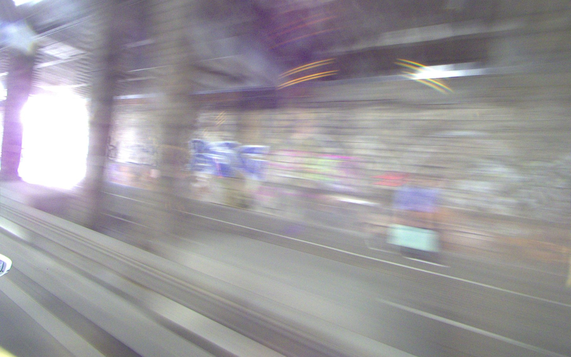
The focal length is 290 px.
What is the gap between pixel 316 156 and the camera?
9244 millimetres

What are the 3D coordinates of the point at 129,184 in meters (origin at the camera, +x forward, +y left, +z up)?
(14.28, 7.64, 0.09)

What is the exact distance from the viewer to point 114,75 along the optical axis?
14.1ft

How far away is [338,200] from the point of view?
8.67m

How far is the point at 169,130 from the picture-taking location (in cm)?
324

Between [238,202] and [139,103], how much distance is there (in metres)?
7.87

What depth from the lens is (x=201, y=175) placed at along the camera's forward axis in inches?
464

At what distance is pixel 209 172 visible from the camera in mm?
11629

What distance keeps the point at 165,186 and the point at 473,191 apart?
695 cm

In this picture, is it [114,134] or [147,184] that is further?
[114,134]

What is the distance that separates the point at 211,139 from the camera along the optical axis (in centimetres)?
1166

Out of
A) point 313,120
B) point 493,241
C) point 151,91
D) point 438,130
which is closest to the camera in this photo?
point 151,91

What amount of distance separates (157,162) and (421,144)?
669cm

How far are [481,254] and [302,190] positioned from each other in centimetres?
493

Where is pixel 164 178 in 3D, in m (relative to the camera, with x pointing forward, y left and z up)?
(3.24, 1.36, 0.09)

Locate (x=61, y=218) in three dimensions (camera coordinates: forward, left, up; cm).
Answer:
(474, 364, -50)

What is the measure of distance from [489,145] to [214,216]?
724 centimetres

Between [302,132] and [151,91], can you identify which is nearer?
[151,91]

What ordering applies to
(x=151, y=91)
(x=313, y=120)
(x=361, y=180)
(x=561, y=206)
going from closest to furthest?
(x=561, y=206) < (x=151, y=91) < (x=361, y=180) < (x=313, y=120)

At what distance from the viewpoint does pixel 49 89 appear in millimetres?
15741

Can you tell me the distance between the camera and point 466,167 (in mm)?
7131

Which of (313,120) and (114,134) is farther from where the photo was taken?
(313,120)

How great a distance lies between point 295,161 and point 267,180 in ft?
4.10
